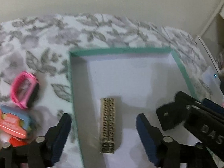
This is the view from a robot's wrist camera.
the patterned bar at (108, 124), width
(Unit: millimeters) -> roughly 21 mm
